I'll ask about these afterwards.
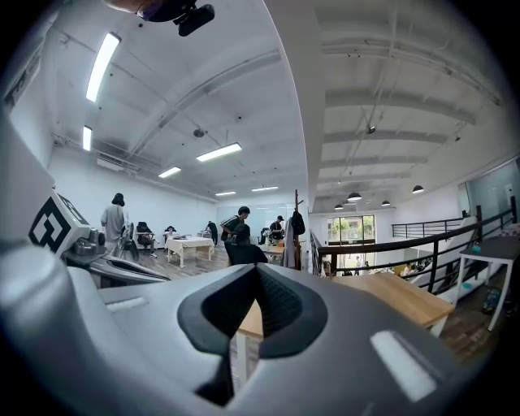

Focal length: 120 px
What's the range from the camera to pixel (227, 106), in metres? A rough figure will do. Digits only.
2.1
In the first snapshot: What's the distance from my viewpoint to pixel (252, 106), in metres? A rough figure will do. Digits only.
2.2
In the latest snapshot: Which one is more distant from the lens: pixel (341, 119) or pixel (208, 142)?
pixel (208, 142)
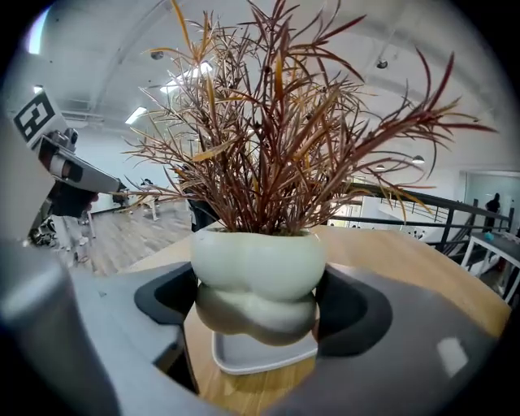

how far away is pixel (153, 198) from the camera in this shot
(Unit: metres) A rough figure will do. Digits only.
2.5
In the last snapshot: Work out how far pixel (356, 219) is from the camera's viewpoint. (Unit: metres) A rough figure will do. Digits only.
0.7
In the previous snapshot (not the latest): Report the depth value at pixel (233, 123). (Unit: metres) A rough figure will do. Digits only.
2.7
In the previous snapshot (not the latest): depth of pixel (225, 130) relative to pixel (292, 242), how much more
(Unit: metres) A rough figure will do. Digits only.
1.4
